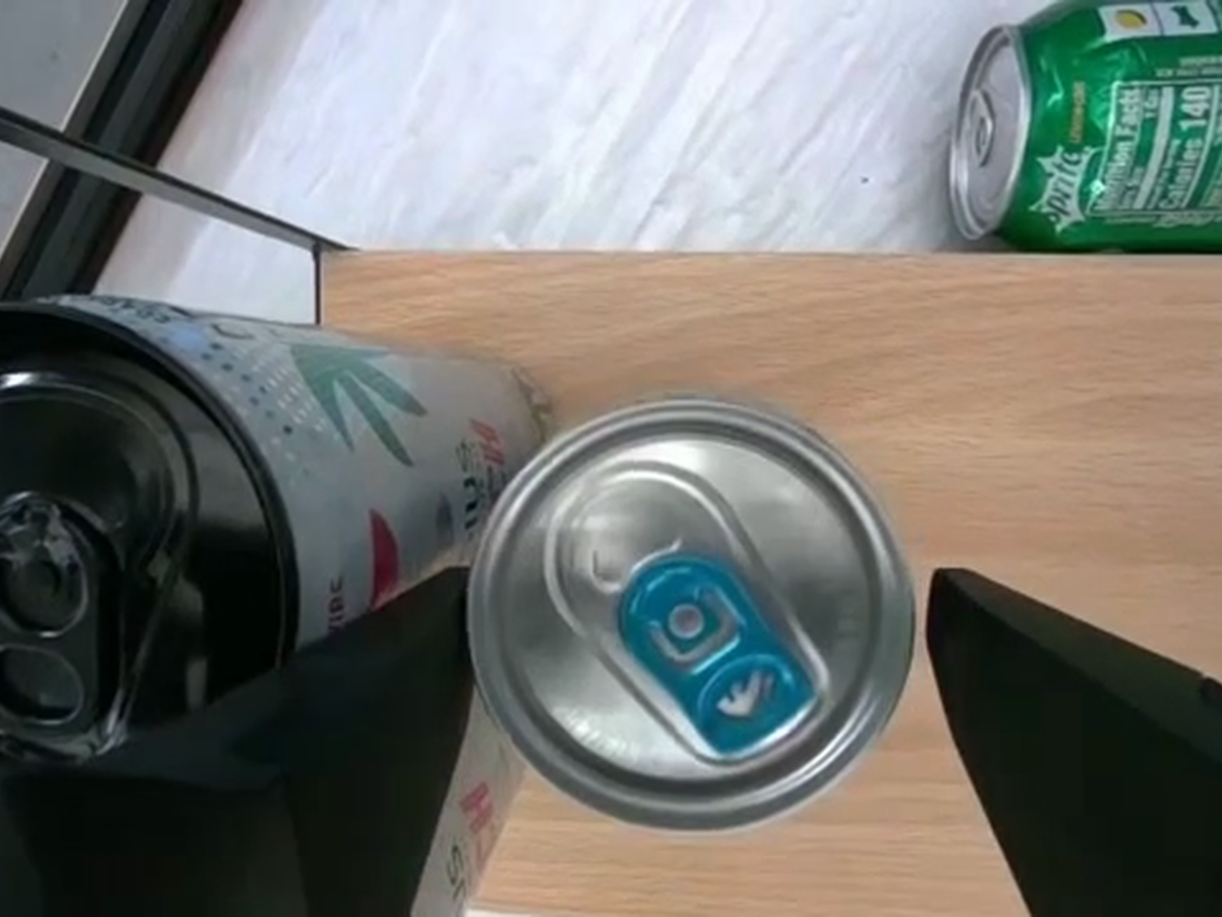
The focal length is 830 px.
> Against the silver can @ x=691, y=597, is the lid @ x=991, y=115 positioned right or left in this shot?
right
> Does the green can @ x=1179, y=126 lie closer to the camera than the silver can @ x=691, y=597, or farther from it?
farther
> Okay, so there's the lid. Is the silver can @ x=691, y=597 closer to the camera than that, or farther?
closer
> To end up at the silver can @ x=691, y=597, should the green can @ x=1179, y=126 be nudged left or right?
left
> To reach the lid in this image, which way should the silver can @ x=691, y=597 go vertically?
up
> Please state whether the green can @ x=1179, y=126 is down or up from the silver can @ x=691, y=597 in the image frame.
up
